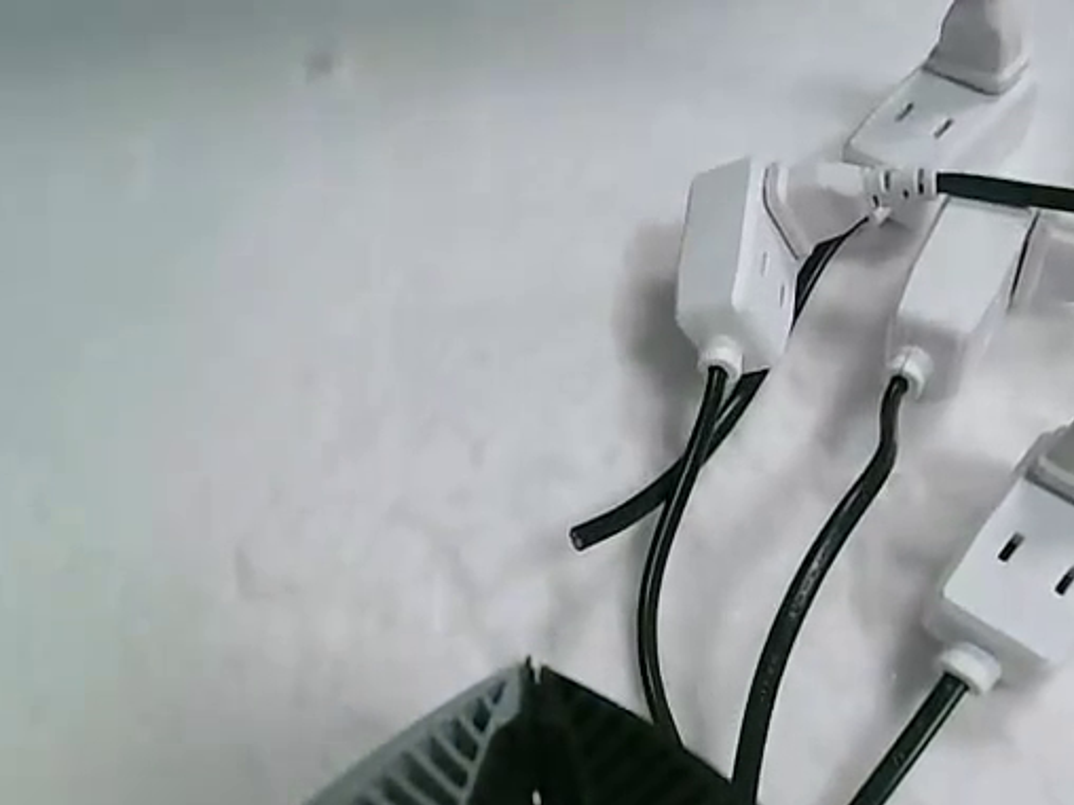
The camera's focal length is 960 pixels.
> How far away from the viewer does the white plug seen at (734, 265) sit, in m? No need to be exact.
About 0.21 m.
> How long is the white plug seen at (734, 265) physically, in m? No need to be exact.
Best guess, 0.05 m.
